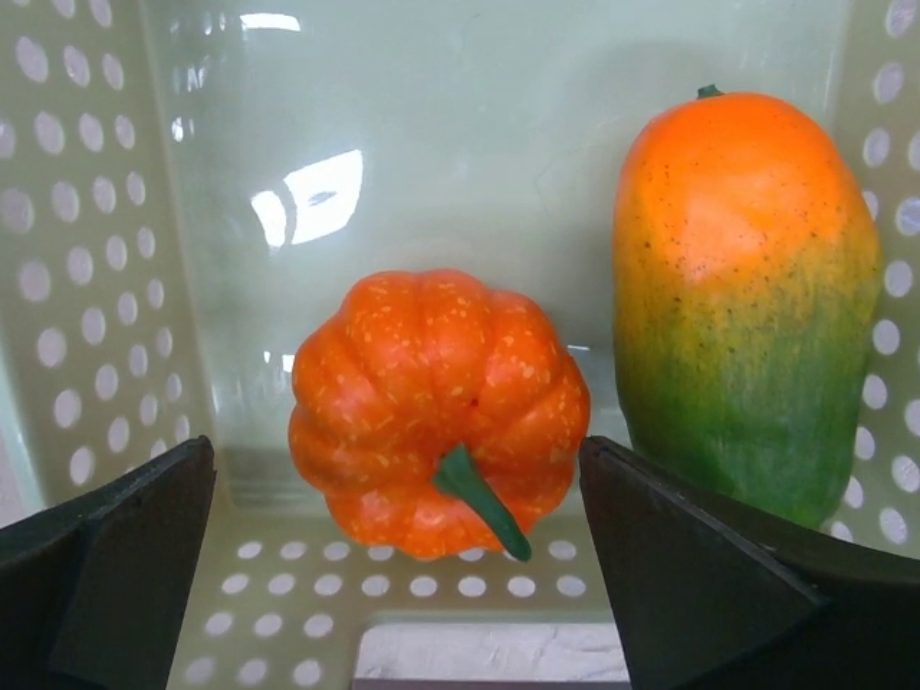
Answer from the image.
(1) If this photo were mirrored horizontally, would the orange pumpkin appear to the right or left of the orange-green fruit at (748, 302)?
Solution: Right
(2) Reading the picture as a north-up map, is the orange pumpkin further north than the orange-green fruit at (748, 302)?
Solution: No
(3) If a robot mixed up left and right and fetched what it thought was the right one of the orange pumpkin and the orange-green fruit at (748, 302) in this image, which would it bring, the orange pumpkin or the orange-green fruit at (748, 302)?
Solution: The orange pumpkin
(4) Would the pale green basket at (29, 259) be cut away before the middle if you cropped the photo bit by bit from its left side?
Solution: Yes
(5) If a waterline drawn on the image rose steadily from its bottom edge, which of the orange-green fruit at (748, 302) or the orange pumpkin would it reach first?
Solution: The orange pumpkin
